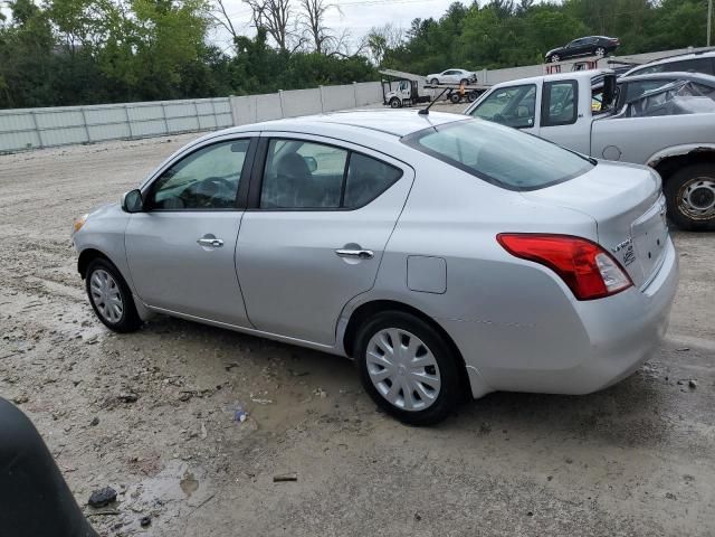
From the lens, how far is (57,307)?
6.08 meters

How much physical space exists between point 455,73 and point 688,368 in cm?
4457

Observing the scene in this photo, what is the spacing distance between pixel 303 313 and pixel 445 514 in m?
1.42

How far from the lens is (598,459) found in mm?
2986

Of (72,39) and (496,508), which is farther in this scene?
(72,39)

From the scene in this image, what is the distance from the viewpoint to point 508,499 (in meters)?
2.80

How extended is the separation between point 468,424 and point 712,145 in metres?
4.53

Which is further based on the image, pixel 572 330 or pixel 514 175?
pixel 514 175

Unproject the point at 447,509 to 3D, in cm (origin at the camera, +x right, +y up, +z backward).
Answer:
(41, -108, -278)

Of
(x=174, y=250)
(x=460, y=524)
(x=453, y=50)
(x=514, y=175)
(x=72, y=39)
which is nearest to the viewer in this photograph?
(x=460, y=524)

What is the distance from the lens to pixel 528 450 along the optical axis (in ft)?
10.3

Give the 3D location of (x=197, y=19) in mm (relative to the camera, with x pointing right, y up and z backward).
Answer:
(-14428, 22371, -55562)

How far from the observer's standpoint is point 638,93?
23.3 feet

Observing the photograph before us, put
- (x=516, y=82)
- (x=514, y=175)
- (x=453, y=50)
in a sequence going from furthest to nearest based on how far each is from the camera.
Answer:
(x=453, y=50)
(x=516, y=82)
(x=514, y=175)

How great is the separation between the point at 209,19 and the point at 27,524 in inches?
2603

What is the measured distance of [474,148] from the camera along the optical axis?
3.55 metres

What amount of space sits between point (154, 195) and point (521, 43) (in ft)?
228

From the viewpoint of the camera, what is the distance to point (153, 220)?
4.45 meters

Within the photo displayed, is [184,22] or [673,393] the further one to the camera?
[184,22]

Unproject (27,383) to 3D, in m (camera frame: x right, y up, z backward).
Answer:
(-2.39, -0.83, -4.47)

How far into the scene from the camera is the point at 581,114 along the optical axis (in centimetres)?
692

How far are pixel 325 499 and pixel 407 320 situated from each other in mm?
955

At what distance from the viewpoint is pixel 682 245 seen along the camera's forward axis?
20.3 feet
